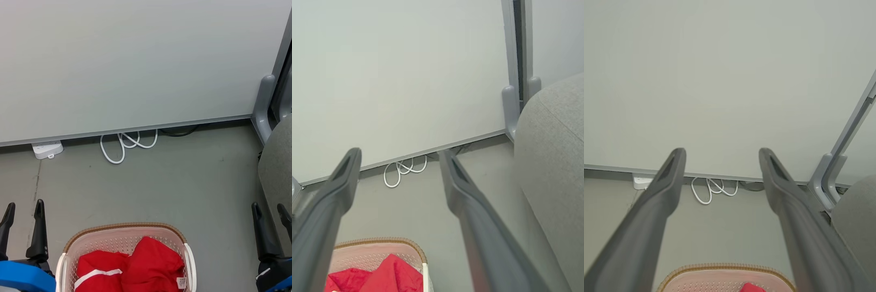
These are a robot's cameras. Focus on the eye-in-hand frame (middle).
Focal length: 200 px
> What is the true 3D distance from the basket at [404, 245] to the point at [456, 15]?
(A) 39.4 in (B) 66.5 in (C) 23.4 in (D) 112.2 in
(C)
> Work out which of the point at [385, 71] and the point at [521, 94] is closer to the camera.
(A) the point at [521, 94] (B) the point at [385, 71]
(B)
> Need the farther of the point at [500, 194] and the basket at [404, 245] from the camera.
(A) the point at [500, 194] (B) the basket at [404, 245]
(A)
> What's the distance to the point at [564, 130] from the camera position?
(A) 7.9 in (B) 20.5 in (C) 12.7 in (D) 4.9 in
(C)
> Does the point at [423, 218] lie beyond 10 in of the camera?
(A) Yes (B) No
(A)
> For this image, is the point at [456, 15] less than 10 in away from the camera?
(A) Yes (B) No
(B)
